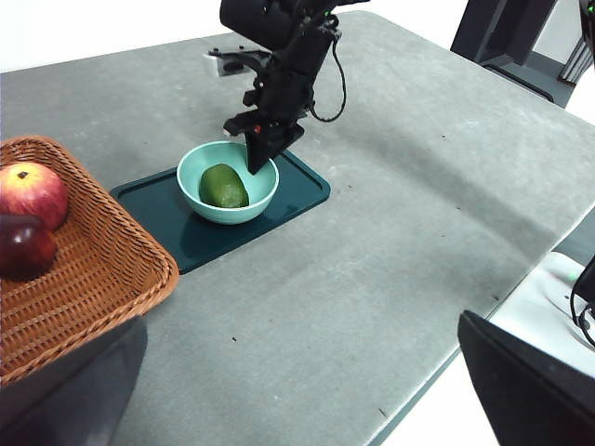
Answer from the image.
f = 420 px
Relative to the jaws, the side-to-side position of the wicker basket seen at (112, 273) is 0.20 metres left.
From the fingertips, the distance to the dark tray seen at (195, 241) comes to 0.41 metres.
The remaining forward travel before the fingers are even with the wicker basket is 0.30 metres.
Counting only the direction the gripper points, the teal bowl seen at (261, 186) is ahead of the jaw tips by 0.43 metres.
The left/right gap between the gripper fingers and the teal bowl measures 0.06 metres left.
